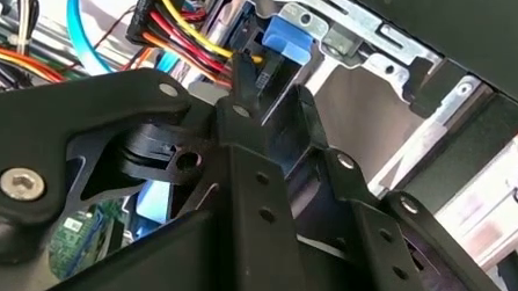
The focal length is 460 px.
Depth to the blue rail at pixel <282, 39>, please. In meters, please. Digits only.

0.150

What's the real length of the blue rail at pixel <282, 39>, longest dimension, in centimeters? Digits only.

1.7

